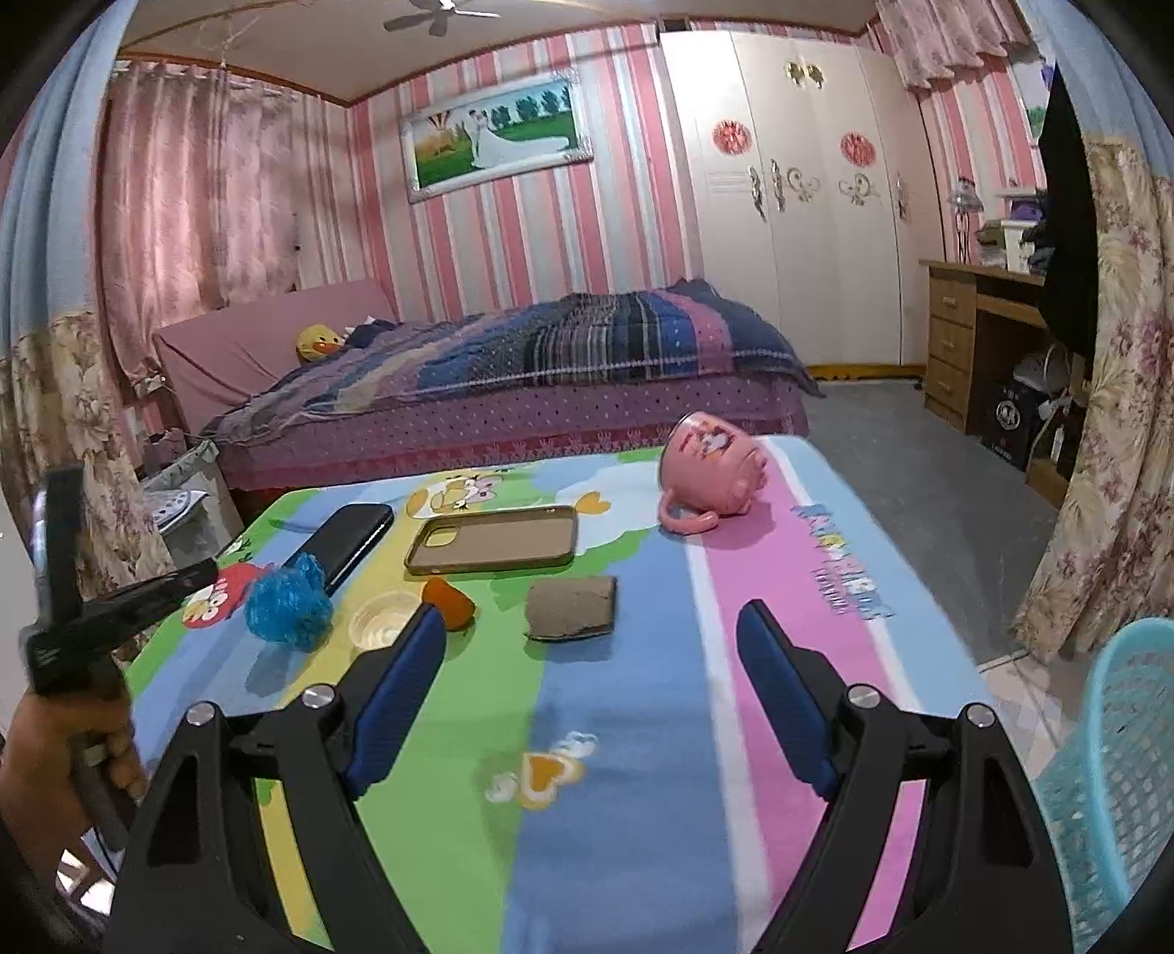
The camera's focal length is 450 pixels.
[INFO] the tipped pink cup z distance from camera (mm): 342
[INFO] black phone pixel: (349, 540)
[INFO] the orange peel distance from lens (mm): 280
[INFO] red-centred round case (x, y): can't see any red-centred round case
